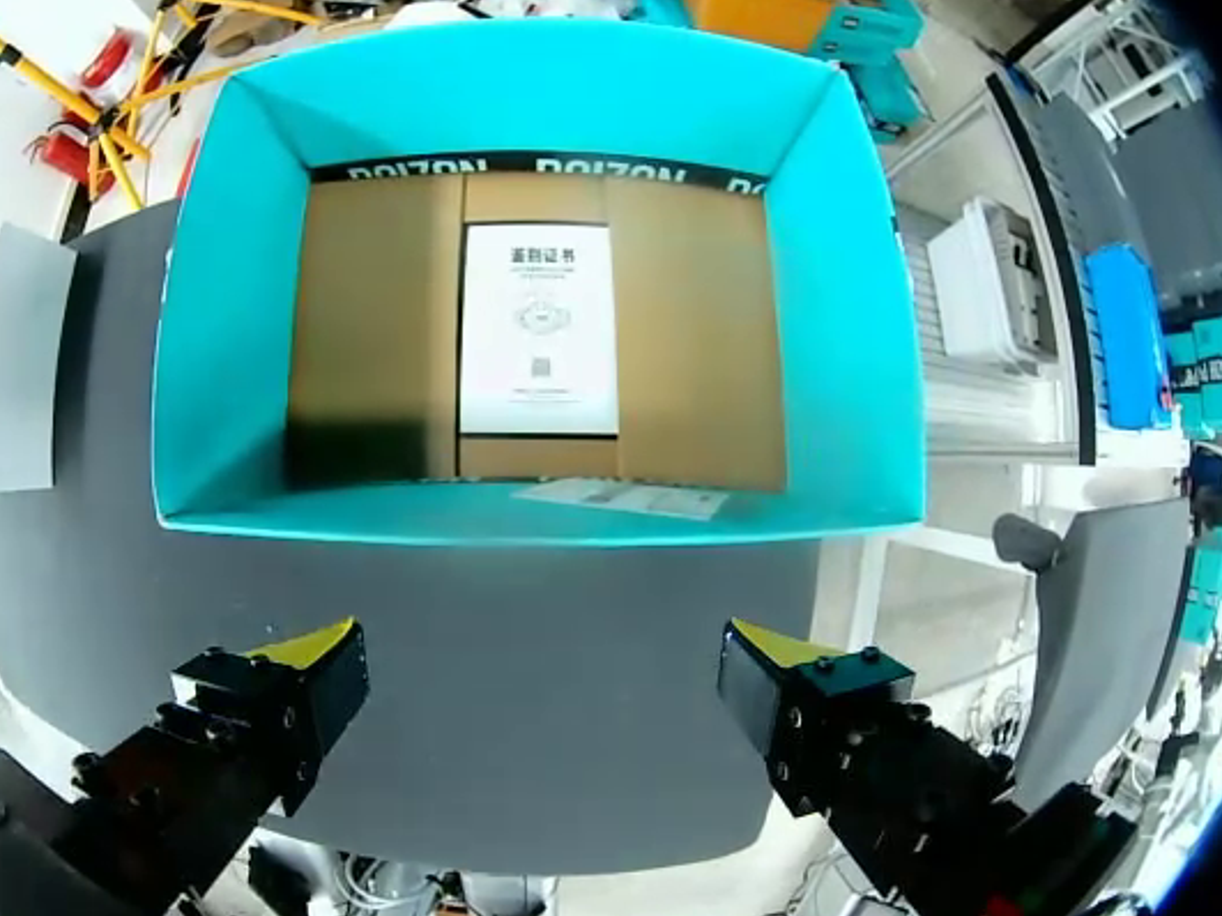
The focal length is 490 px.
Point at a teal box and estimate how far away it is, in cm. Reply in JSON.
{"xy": [293, 123], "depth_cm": 25.2}
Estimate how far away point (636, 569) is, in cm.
34.9
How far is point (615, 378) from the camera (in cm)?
34.5
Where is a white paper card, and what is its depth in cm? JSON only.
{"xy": [537, 357], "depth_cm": 34.5}
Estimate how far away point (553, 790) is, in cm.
35.4
